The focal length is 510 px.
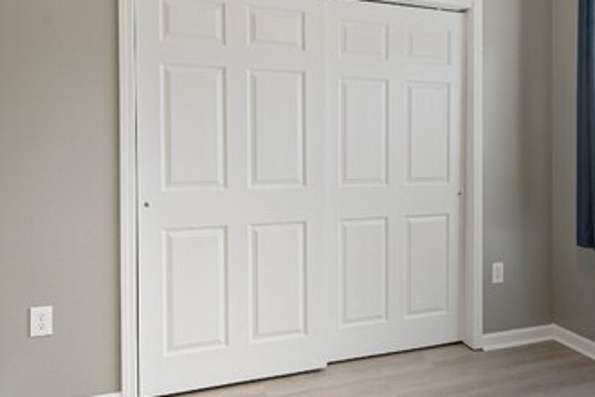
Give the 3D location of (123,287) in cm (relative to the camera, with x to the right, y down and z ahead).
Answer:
(-76, 39, 257)

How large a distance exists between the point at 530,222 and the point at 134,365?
7.65 feet

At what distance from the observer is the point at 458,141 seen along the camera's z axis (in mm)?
2983

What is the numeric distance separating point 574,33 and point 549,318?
5.96 ft

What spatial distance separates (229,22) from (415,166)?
4.25 ft

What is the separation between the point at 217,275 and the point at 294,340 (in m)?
0.55

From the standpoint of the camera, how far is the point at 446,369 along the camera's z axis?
110 inches

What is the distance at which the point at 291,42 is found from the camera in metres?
2.66

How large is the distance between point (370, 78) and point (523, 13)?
1.12 metres

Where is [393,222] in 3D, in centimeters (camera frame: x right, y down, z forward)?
(57, 14, 296)

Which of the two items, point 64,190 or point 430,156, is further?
point 430,156

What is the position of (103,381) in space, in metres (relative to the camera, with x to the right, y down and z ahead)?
(-0.84, 0.81, 2.61)

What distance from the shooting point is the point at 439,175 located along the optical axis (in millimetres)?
2982

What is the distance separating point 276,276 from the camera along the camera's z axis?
9.18 feet

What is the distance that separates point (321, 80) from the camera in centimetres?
272

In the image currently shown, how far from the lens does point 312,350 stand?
2.87 m

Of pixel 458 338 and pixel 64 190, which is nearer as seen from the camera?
pixel 64 190

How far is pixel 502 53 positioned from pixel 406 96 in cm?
69

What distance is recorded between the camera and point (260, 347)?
280 centimetres

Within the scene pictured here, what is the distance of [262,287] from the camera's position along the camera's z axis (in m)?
2.79

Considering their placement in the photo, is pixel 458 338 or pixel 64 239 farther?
pixel 458 338
